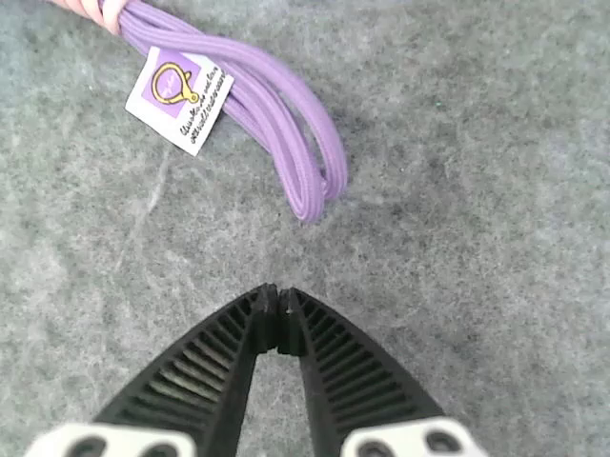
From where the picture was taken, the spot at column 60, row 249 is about 14 cm away.
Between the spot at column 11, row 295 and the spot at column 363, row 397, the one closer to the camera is the spot at column 363, row 397.
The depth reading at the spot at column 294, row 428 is 13 cm.
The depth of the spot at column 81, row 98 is 15 cm.
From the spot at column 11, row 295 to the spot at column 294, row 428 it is 10 cm.
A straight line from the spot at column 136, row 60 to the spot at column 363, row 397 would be 13 cm long.
